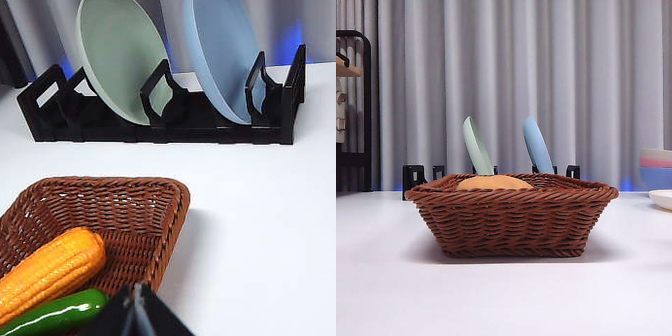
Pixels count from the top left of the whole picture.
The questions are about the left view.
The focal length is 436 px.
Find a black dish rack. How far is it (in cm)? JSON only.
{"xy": [178, 112], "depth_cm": 65.2}
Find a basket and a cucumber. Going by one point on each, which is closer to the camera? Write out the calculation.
Basket: at (137, 208), depth ~ 46.3 cm
Cucumber: at (51, 316), depth ~ 37.4 cm
Comparison: 37.4 < 46.3
Closer: cucumber
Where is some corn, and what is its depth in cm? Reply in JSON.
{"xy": [42, 278], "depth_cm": 39.4}
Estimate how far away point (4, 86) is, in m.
0.978
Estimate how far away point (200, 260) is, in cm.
44.7
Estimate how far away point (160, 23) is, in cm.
78.9
